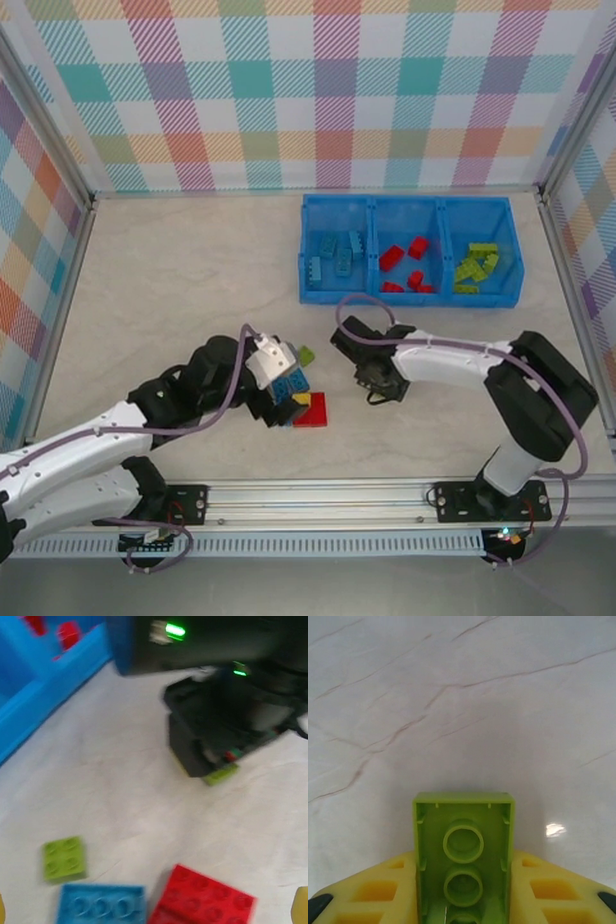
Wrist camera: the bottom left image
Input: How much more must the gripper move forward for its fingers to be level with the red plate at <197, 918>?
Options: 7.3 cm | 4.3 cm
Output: 7.3 cm
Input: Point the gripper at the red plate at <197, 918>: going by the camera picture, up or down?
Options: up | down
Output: down
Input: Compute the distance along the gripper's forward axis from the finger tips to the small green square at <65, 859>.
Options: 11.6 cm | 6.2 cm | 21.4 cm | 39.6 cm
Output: 11.6 cm
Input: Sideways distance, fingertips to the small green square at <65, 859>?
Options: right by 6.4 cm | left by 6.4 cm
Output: left by 6.4 cm
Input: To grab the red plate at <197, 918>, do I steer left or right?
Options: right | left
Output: right
